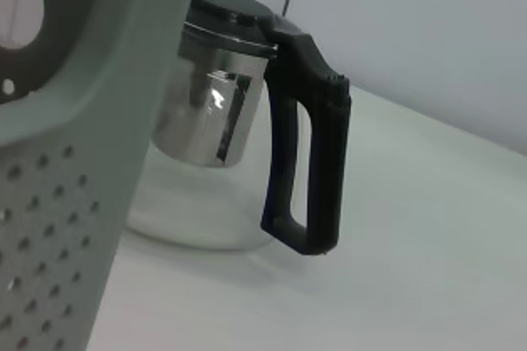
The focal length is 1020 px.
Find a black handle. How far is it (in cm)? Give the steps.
Location: (301, 78)
Edges: (304, 254), (309, 36)
Span in the image = √((309 − 304)² + (254 − 36)²) = 218 px
Physical span ≈ 10.9 cm
Depth = focal length × physical span / span in the image = 1020 × 10.9 / 218 = 51.0 cm
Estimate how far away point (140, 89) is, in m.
0.25
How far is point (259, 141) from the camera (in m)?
0.56
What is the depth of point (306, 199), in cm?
55.5
